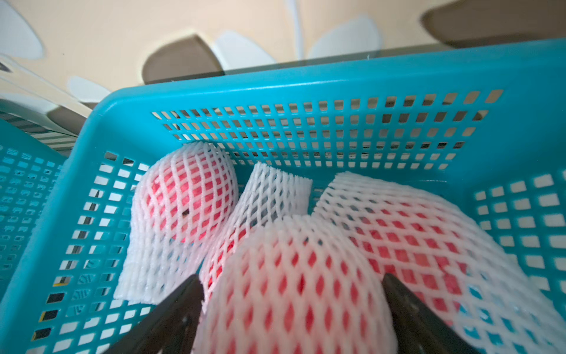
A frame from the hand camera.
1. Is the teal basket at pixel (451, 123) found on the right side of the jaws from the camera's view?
yes
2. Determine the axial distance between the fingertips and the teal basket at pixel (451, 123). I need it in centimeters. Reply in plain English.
For the fingertips to be even with the teal basket at pixel (451, 123), the arm must advance 7 centimeters.
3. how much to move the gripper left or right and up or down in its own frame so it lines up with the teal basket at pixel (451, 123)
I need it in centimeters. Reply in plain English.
In the gripper frame, pointing the fingers straight at the teal basket at pixel (451, 123) calls for a shift of 11 centimeters right and 6 centimeters up.
